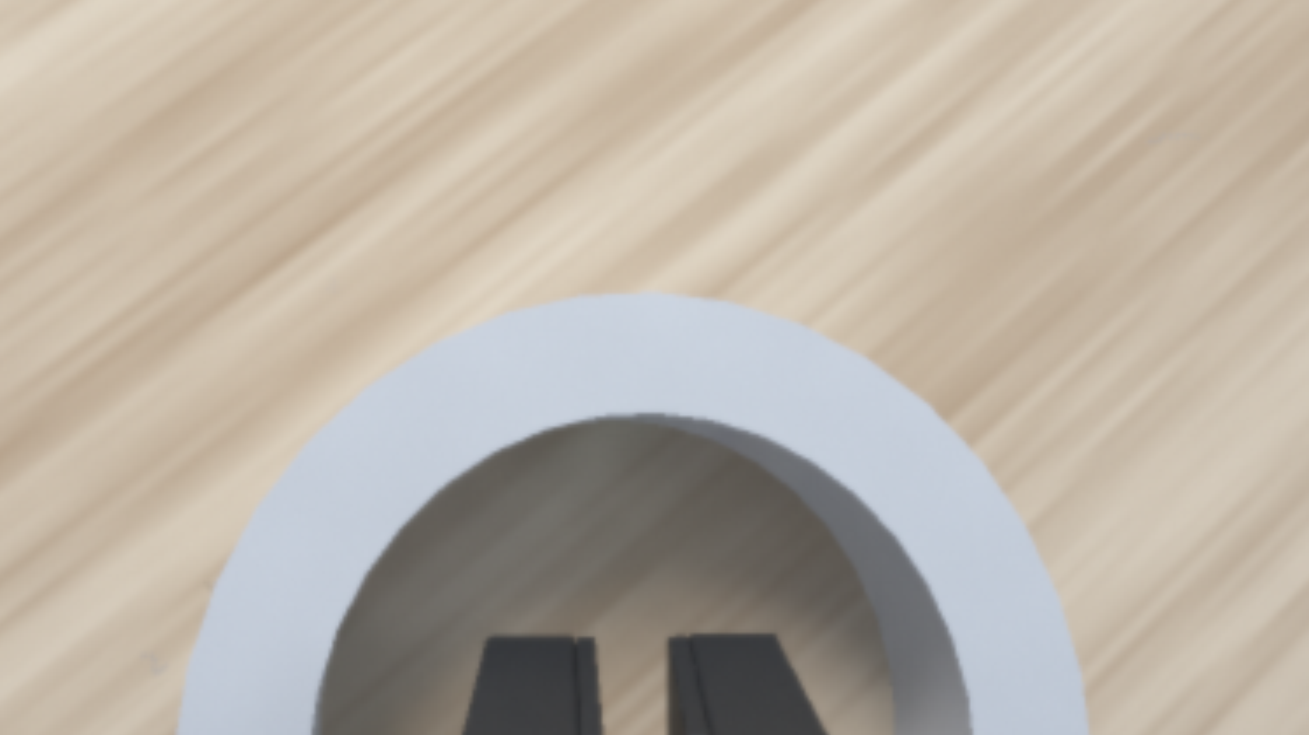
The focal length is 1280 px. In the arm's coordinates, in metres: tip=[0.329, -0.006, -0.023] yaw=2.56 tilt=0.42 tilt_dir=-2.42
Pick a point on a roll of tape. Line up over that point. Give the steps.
Roll of tape: pixel (673, 358)
Where the gripper would land: (597, 692)
Gap right in the picture: about 0.006 m
Gap up in the picture: about 0.042 m
Picture right, in the arm's axes = (cos(yaw), sin(yaw)) = (cos(2.56), sin(2.56)) = (-0.836, 0.549)
Picture up, in the arm's axes = (-sin(yaw), cos(yaw)) = (-0.549, -0.836)
Move = gap right * picture right + gap up * picture up = 0.006 * (-0.836, 0.549) + 0.042 * (-0.549, -0.836) = (-0.028, -0.032) m
New position = tip + move = (0.329, -0.006) + (-0.028, -0.032) = (0.301, -0.038) m
Distance to move = sqrt((-0.028)^2 + (-0.032)^2) = 0.043 m
Lined up before the move (within 0.02 m)? 0.043 >= 0.02, so no
